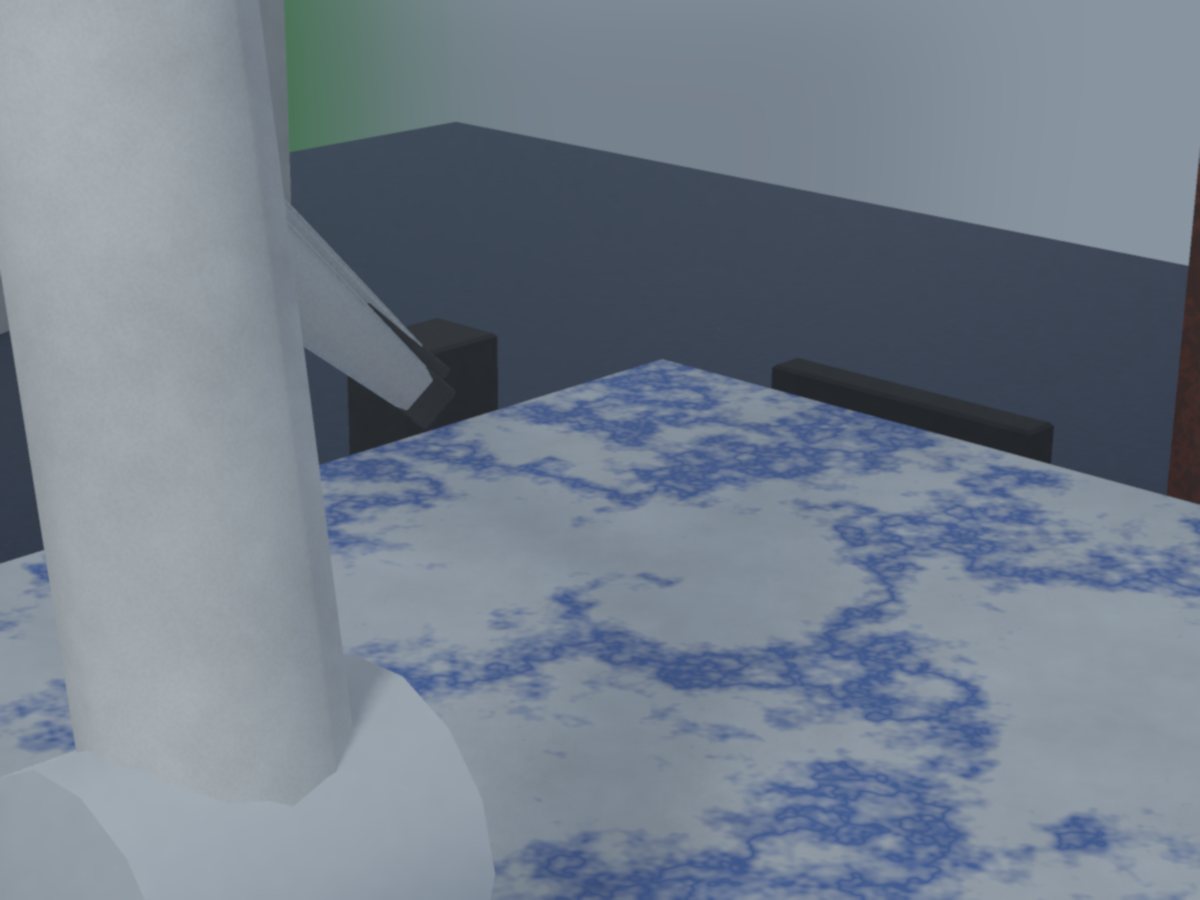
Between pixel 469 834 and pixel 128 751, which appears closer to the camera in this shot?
pixel 128 751

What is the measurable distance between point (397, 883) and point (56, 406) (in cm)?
13.6

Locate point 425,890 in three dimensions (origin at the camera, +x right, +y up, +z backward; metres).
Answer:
(-0.041, -0.104, -0.536)

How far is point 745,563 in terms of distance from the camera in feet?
3.636

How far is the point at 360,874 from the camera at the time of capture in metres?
0.523

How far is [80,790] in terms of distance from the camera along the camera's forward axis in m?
0.502

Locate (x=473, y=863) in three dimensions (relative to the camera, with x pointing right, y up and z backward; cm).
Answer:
(-3.0, -9.9, -54.6)

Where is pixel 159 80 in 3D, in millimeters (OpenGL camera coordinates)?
(-93, 78, -478)

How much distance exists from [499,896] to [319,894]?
29.9cm

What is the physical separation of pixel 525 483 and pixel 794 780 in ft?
1.179

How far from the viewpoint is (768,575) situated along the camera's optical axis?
1.094 meters

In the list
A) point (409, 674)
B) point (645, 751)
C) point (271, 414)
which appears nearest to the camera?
point (271, 414)

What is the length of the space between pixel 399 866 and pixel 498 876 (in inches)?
11.61

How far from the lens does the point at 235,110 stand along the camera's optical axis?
0.492 meters

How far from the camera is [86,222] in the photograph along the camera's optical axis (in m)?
0.482

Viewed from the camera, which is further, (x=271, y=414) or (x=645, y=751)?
(x=645, y=751)

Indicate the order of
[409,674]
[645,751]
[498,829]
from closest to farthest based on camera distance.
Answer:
[498,829] → [645,751] → [409,674]

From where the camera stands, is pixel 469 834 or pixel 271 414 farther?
pixel 469 834

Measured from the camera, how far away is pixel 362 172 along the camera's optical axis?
233.95 inches

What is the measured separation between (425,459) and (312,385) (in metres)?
2.971

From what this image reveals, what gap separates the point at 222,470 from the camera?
49.8 cm

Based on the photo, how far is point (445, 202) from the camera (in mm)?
5620

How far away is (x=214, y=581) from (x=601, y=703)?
0.471m
